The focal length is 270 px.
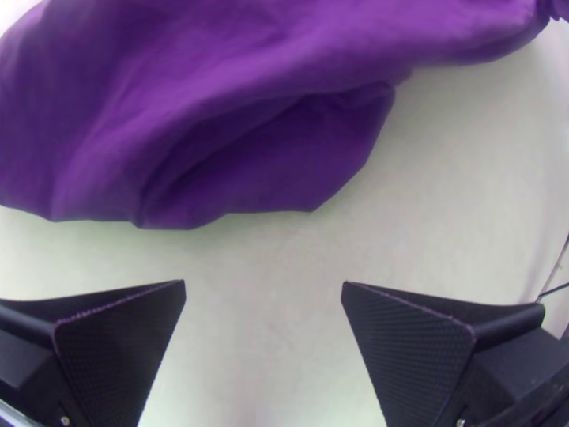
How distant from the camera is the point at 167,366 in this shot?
0.148m

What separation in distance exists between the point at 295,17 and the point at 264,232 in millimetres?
116

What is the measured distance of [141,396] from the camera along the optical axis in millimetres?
64

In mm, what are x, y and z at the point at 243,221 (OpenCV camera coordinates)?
(-22, 4, 147)

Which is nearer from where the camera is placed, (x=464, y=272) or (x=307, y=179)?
(x=307, y=179)

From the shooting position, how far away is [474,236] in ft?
0.585

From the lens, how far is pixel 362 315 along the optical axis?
94mm

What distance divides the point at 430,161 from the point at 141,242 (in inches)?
7.41

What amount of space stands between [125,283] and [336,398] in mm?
173

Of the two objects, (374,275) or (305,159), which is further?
(374,275)

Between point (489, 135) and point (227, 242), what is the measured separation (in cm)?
22.1

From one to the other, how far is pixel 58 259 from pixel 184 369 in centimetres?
11.1

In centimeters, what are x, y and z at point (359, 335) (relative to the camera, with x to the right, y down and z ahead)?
(3.0, 4.6, 9.5)

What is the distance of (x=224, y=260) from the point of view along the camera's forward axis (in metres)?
0.147

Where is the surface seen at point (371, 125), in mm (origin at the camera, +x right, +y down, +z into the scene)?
(45, -46, 132)

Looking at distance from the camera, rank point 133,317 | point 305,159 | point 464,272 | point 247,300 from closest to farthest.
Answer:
point 133,317 → point 305,159 → point 247,300 → point 464,272

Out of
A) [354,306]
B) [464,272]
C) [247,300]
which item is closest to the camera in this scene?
[354,306]

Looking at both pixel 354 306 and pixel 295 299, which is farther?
pixel 295 299

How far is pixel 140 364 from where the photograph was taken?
0.066 meters

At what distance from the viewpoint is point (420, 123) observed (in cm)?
16.0

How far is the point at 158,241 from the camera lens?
14.0 centimetres

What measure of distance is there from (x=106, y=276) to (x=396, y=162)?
0.629 ft

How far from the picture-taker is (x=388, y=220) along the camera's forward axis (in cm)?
16.2
